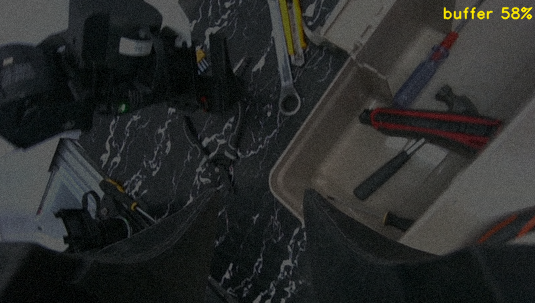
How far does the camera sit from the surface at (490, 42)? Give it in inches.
It's roughly 12.8 inches from the lens.
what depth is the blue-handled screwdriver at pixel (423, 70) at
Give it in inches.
Roughly 13.2 inches from the viewpoint.
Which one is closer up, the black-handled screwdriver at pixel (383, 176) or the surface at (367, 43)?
The surface at (367, 43) sits closer.
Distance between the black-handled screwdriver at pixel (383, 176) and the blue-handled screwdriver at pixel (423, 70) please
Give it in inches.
About 5.1 inches apart.
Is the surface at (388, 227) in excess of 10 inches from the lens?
yep
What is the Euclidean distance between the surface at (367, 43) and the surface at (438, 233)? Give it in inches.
Somewhere around 7.3 inches.
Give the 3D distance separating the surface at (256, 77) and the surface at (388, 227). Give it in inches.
About 11.6 inches, straight-line.
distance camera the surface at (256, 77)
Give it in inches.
The surface at (256, 77) sits about 18.4 inches away.
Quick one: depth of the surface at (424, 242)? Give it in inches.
Maybe 9.1 inches.
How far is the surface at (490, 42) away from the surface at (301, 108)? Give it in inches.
Best guess: 9.1 inches.
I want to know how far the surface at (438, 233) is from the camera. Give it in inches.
Looks like 9.0 inches.
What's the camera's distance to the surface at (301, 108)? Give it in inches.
16.8 inches from the camera.
